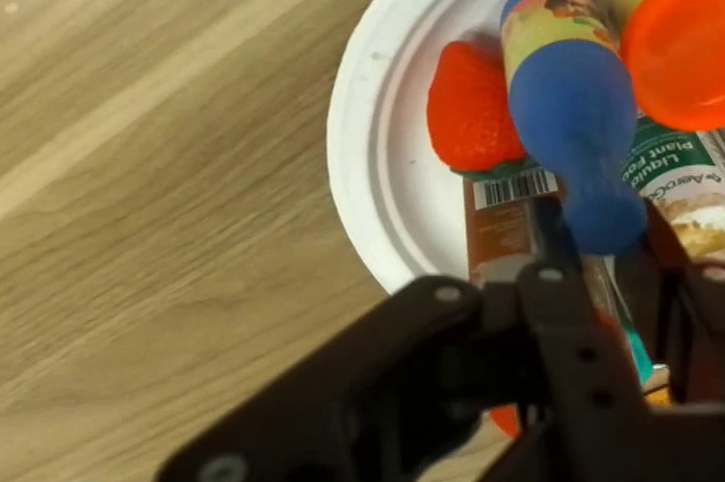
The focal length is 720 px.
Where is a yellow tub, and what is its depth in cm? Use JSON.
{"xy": [705, 44], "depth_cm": 20.6}
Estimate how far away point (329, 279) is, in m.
0.317
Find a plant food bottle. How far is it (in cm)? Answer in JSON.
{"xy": [682, 167], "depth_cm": 22.8}
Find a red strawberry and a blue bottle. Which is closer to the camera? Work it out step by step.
Red strawberry: at (470, 109), depth ≈ 24.2 cm
Blue bottle: at (572, 94), depth ≈ 17.5 cm
Compare the depths: 17.5 < 24.2
Answer: blue bottle
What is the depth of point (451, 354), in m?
0.113
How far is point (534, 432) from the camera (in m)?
0.093
